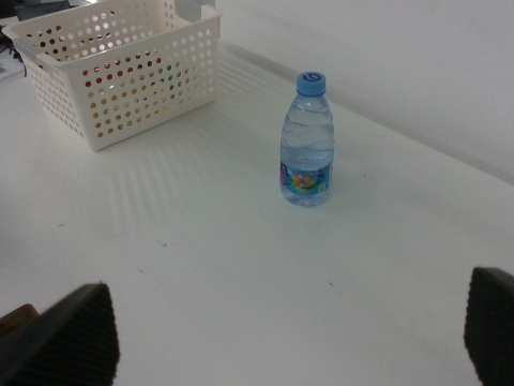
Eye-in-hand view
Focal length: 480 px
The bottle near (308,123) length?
0.165 m
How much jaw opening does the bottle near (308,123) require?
0.060 m
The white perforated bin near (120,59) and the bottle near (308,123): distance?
0.284 m
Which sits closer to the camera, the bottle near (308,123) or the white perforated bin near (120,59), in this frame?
The bottle
